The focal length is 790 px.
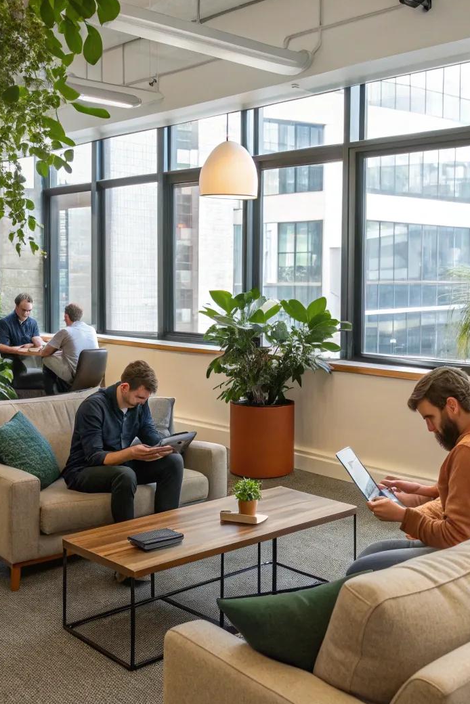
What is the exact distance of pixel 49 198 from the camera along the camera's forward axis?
9538mm

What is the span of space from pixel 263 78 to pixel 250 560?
12.0 ft

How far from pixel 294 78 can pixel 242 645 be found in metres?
4.74

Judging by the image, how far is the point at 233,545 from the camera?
3.20 meters

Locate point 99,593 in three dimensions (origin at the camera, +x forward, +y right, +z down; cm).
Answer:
(371, -63, 113)

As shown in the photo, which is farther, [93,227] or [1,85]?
[93,227]

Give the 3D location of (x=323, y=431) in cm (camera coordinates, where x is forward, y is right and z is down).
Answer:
(600, 68, 61)

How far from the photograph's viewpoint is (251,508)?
11.5 feet

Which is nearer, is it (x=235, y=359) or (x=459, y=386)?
(x=459, y=386)

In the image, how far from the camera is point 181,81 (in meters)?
6.77

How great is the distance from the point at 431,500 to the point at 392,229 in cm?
306

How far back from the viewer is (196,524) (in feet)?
11.4

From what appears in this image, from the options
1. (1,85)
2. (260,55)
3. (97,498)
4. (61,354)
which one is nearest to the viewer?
(1,85)

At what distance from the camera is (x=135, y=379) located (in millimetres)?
3867

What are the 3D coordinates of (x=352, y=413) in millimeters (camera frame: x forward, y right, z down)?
(5788, 867, 456)

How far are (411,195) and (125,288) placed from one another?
3.74m

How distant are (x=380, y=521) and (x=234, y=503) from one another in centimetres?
152

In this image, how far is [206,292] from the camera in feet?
24.6

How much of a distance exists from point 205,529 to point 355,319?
3054mm

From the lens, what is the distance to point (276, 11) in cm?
589

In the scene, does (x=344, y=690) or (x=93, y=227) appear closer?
(x=344, y=690)

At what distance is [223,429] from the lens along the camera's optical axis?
6.85 meters

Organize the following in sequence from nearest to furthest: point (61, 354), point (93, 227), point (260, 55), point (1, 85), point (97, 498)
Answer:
point (1, 85) → point (97, 498) → point (260, 55) → point (61, 354) → point (93, 227)
